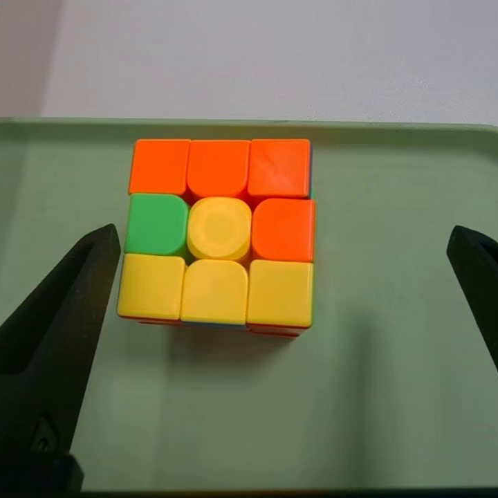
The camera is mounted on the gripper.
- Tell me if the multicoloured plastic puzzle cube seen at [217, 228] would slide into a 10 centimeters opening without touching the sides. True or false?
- True
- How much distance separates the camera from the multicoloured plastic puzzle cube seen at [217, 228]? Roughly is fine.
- Roughly 13 centimeters
